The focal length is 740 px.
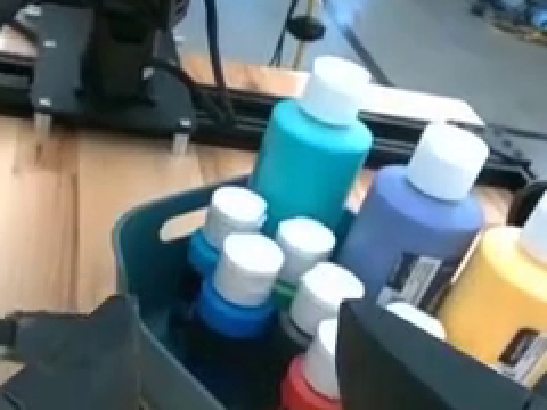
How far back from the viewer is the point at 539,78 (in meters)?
3.927

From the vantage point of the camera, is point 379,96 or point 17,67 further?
point 379,96

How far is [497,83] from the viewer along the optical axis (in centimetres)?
369.4

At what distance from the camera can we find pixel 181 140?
0.566m

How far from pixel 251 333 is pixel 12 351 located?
0.351 feet

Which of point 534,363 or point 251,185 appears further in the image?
point 251,185

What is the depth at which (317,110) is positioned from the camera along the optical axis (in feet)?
1.121

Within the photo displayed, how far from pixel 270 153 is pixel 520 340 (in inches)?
5.30

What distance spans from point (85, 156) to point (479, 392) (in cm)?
47.9

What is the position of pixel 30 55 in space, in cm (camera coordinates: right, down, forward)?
(-21.3, -13.1, 63.2)

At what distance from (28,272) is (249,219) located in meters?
0.151

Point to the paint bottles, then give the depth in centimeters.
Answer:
[415,238], 31.3 centimeters

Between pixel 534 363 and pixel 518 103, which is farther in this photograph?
pixel 518 103

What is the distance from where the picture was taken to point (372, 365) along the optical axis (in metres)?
0.092

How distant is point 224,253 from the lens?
1.032ft

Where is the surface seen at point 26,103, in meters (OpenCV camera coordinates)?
(-0.187, -0.077, 0.542)

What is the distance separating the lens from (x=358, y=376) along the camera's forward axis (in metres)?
0.097

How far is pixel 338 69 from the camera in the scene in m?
0.344
